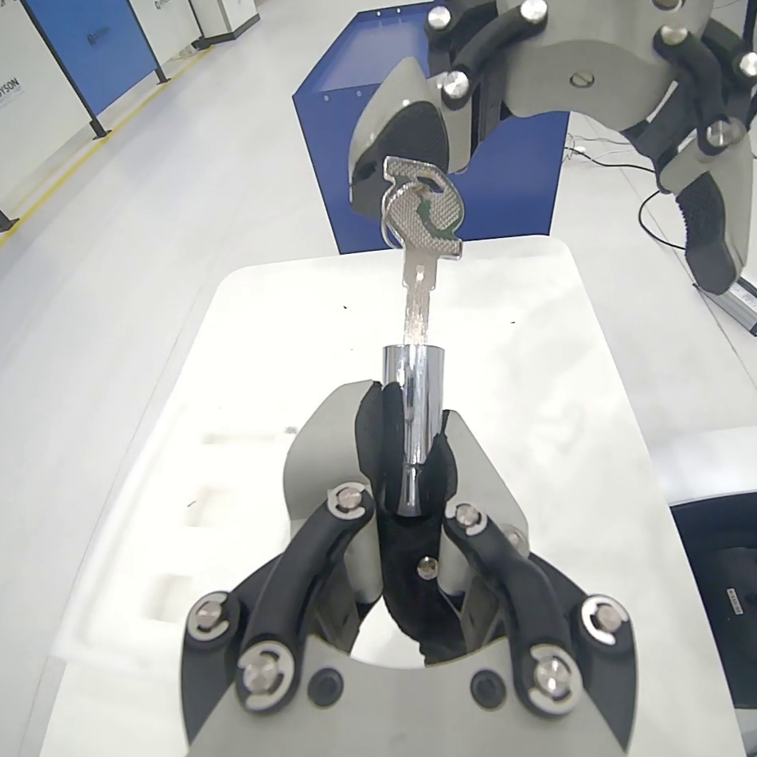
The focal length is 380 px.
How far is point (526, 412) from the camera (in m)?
0.45
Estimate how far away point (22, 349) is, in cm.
163.4
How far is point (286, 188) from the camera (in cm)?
211.0
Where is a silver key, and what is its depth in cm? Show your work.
Location: (423, 210)
Endpoints: (415, 343), (425, 163)
Apparent size = sqrt((425 - 415)**2 + (343 - 163)**2) = 180 px
True size ~ 5.5 cm
Distance from the camera = focal length * true size / apparent size = 380 * 5.5 / 180 = 11.6 cm
